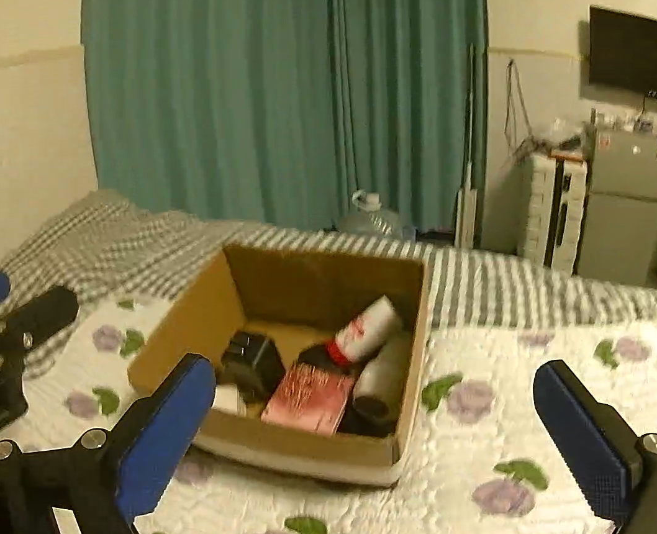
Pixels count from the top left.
What's the camera's distance to the point at (497, 238) in feet? Digits only.
Answer: 6.9
How far is the point at (517, 96) from me, looking through this camera in feet? Digits only.
Answer: 5.6
Compared with the point at (129, 314), is the point at (167, 17) closer to the camera? (yes/no)
Answer: No.
What is the distance between the camera and the point at (279, 179) in feet? Digits only.
Answer: 6.0
What's the z-distance of the point at (195, 139) from the camera in feet? Digits only.
Answer: 4.4
Depth reading at the point at (271, 236) in feet? Digits only.
Answer: 2.2
Estimate the true distance between the point at (497, 238) and the point at (195, 139). (Unit: feet) Digits only.
Answer: 5.6
Could you tell me how far apart the point at (271, 236) and the point at (167, 17) really are in feet? Digits only.
Answer: 3.3
